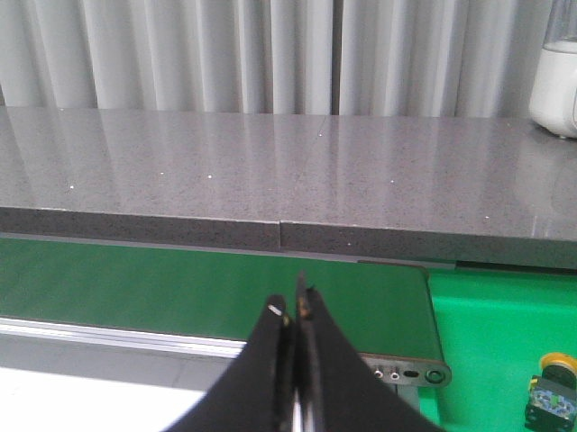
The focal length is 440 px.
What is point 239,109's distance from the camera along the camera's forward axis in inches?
48.72

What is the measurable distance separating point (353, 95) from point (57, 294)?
880mm

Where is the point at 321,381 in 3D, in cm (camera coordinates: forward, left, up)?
(7.4, -0.6, -2.9)

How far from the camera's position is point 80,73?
1268 mm

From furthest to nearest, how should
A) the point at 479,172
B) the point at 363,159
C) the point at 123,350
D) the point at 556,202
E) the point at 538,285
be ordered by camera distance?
the point at 363,159 → the point at 479,172 → the point at 556,202 → the point at 538,285 → the point at 123,350

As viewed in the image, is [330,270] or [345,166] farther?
[345,166]

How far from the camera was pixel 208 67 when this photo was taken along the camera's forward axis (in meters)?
1.15

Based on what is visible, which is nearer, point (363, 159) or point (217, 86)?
point (363, 159)

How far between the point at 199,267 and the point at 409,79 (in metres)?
0.84

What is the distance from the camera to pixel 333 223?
22.43 inches

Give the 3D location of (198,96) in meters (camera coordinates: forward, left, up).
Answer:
(1.231, 0.240, 0.301)

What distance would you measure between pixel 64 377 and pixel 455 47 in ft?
3.41

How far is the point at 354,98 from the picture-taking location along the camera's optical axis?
1157 mm

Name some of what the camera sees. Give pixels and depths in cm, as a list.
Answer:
- button [550,390]: 40.0 cm
- green belt [181,292]: 48.0 cm

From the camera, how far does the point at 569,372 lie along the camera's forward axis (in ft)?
1.37

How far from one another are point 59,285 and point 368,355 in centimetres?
34.1

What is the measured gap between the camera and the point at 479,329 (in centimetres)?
52.1

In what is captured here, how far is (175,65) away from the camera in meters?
1.20
